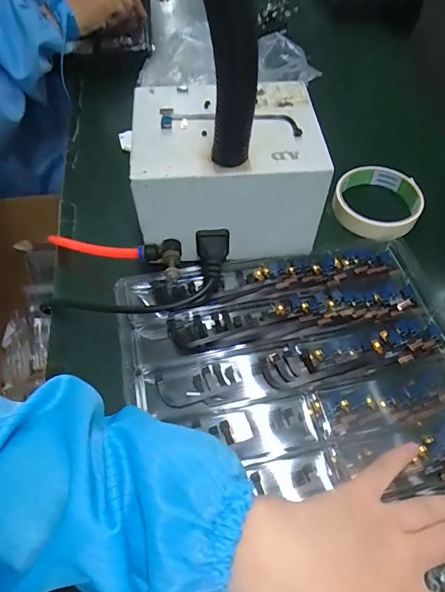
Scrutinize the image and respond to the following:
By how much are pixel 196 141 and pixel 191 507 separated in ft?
0.871

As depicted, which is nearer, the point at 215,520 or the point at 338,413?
the point at 215,520

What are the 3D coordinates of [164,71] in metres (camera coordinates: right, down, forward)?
(-0.077, -0.299, 0.546)

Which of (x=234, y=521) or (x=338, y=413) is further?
(x=338, y=413)

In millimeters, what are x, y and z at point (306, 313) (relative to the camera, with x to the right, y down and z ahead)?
(71, 15, 350)

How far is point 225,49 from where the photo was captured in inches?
9.68

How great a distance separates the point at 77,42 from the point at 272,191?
0.429 m

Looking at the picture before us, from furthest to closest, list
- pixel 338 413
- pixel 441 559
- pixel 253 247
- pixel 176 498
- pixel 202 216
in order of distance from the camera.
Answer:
pixel 253 247, pixel 202 216, pixel 338 413, pixel 441 559, pixel 176 498

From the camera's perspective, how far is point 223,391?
31.8cm

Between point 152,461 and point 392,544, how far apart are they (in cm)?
13.7

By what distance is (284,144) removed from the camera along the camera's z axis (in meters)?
0.331

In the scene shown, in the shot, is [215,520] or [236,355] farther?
[236,355]

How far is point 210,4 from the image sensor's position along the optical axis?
0.223 metres

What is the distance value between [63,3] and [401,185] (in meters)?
0.466

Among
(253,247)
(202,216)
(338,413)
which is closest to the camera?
(338,413)

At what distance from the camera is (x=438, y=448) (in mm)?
298

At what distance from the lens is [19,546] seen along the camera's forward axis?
0.709 ft

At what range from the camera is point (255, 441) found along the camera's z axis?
11.84 inches

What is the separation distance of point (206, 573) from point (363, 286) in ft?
0.847

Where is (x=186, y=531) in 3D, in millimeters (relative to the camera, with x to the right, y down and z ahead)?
(-17, 111, 193)

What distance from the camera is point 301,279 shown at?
37.0cm

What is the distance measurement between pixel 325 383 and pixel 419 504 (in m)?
0.098

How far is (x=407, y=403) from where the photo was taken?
0.316 m
